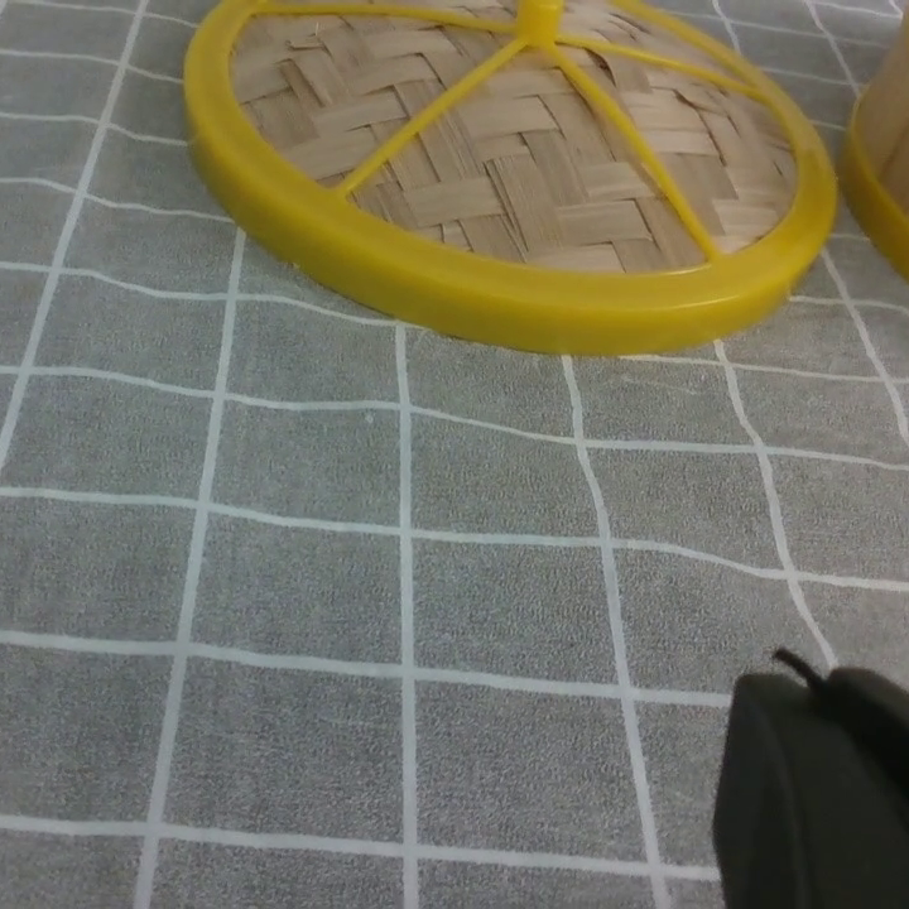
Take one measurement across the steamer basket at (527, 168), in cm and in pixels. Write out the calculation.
Real size: about 21.1 cm
Opposite edges: (206, 176), (831, 176)
Apparent size = 831 - 206 = 625 px
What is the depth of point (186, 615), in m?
0.244
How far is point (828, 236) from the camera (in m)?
0.393
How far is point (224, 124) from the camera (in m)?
0.344
